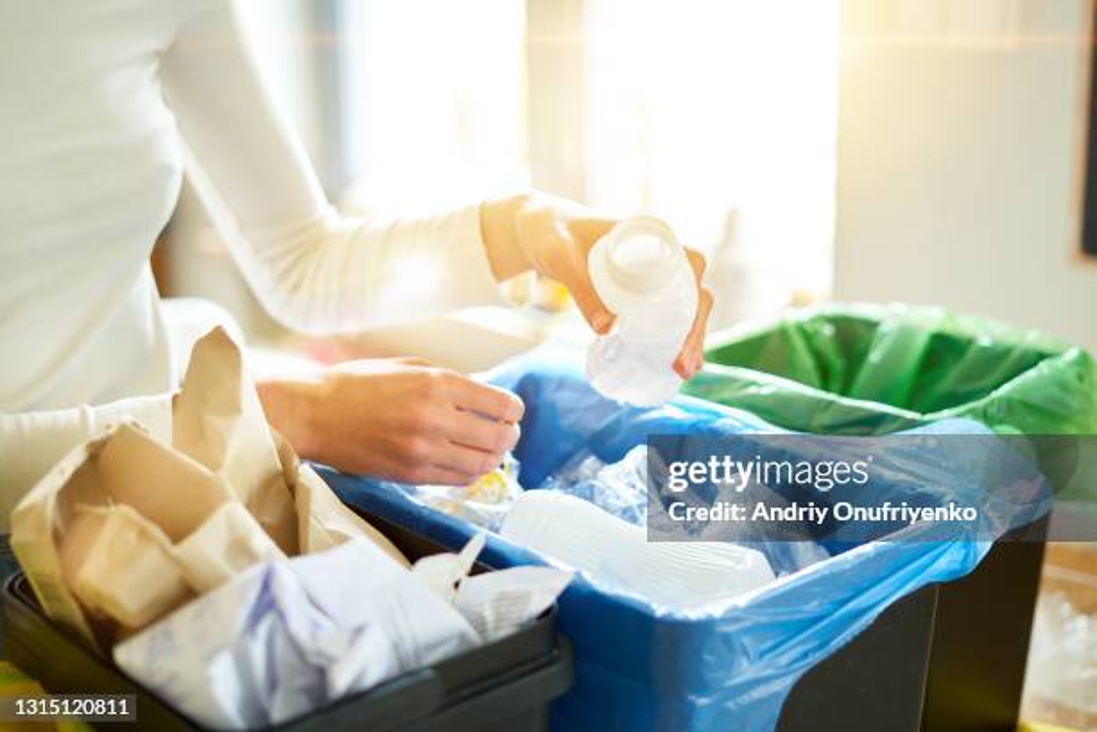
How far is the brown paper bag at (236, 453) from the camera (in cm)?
60.3
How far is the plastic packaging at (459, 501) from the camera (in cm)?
83.9
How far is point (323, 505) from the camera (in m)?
0.613
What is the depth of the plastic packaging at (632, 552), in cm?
72.1
